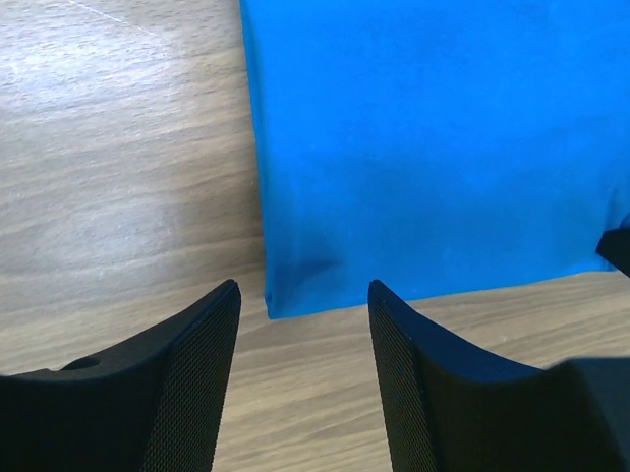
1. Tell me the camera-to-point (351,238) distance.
16.6 centimetres
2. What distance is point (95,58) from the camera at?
13.4 centimetres
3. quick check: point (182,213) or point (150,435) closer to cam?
point (150,435)
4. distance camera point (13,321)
16.2 centimetres
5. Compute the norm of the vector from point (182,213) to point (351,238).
6.9 centimetres
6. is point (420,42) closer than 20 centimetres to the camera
yes
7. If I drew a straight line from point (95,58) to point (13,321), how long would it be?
11.1 centimetres
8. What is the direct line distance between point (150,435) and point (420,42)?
14.5 centimetres
